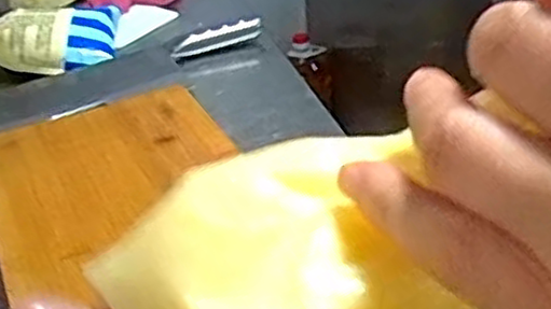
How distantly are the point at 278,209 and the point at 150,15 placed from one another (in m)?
0.829

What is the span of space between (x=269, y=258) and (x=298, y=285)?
1.0 centimetres

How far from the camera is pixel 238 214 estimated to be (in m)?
0.187

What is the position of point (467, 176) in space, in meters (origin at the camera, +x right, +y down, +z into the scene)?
(0.036, 0.004, 0.147)

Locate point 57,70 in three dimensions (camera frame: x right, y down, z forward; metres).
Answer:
(-0.230, -0.089, 0.831)

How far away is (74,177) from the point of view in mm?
625

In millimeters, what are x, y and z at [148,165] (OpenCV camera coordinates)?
(-104, 9, 640)

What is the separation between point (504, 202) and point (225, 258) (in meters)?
0.066

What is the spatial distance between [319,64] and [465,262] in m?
2.260

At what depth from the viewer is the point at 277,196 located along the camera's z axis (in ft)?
0.624

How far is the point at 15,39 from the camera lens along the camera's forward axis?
2.738 feet

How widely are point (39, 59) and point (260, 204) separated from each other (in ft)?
2.304

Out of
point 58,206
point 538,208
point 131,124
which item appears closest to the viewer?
point 538,208

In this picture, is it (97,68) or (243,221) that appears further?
(97,68)

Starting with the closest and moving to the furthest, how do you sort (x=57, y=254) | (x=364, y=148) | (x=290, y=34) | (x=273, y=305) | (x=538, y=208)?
(x=538, y=208), (x=273, y=305), (x=364, y=148), (x=57, y=254), (x=290, y=34)

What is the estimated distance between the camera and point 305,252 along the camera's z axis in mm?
177

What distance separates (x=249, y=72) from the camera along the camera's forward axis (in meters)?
0.872

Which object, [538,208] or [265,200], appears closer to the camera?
[538,208]

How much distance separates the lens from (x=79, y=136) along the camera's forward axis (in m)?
0.684

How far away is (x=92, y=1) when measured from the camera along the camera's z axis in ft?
3.402

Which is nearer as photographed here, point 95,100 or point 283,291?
point 283,291

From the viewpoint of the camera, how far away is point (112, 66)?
0.824 meters
